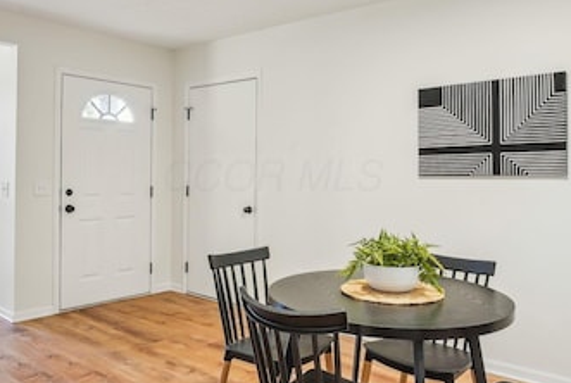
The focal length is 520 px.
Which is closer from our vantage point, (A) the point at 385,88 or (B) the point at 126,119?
(A) the point at 385,88

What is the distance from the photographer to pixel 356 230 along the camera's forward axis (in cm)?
382

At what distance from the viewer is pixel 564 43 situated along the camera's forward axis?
2.93 m

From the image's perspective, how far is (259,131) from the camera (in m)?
4.42

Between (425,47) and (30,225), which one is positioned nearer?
(425,47)

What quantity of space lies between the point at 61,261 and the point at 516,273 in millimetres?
3486

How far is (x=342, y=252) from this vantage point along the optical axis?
3.90 meters

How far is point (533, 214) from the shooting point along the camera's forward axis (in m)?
3.06

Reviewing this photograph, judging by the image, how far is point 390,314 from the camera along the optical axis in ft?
5.90

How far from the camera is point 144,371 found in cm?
316

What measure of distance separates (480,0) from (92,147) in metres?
3.28

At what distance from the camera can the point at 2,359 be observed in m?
3.31

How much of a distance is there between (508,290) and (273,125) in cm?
217

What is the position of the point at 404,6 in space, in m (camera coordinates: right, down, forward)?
(0.81, -1.27, 3.55)

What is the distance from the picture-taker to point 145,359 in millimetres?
3352

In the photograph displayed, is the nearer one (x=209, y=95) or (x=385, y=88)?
(x=385, y=88)

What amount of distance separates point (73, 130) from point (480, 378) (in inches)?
144

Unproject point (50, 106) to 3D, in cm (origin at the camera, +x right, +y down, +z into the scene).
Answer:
(-193, -71, 423)

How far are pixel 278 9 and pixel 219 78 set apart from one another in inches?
42.1

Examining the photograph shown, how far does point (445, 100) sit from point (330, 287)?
1.70 meters

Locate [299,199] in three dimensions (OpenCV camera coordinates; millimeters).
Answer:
(106, 57, 4157)
